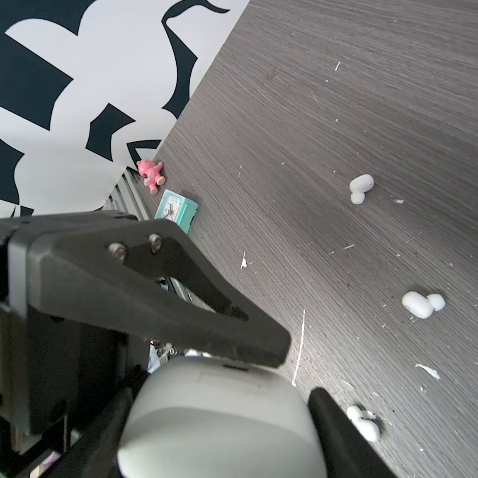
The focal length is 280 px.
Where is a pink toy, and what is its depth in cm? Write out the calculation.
Location: (150, 170)
Edges: (149, 160), (154, 193)
Span in the image = √((154 - 149)² + (193 - 160)²) = 33 px
Physical span ≈ 6.1 cm
Distance from the camera = focal length · physical span / span in the image = 280 · 6.1 / 33 = 51.8 cm
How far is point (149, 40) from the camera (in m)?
0.499
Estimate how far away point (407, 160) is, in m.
0.260
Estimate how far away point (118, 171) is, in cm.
62.5
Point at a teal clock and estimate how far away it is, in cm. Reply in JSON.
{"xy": [178, 208], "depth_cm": 42.8}
